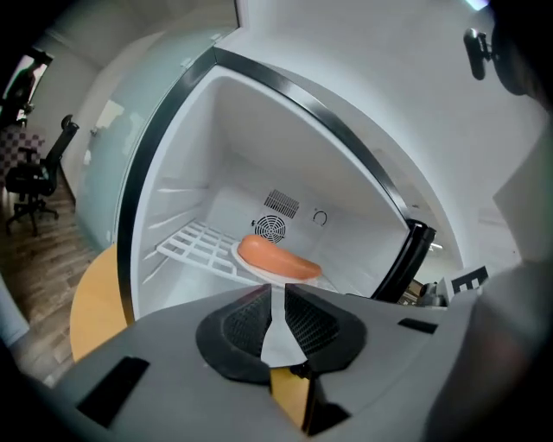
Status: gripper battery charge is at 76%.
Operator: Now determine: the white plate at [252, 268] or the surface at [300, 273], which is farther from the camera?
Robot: the surface at [300, 273]
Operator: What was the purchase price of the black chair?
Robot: The photo cannot tell.
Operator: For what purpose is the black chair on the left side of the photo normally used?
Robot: It is normally used for sitting.
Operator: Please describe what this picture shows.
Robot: The picture shows a gripper positioned before a small white compartment with a dark rim, which holds a white rack and an orange, elongated item on a white plate, while a black chair stands on a wood-look floor to the left.
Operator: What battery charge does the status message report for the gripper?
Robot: The reported battery charge is 76%.
